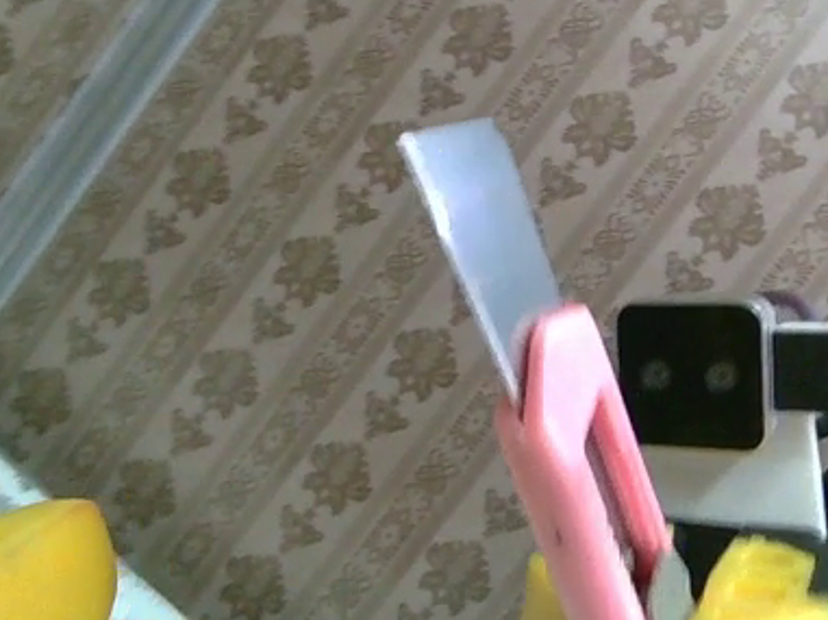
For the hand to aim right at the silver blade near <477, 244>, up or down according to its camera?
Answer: up
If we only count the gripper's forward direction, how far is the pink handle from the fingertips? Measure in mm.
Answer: 16
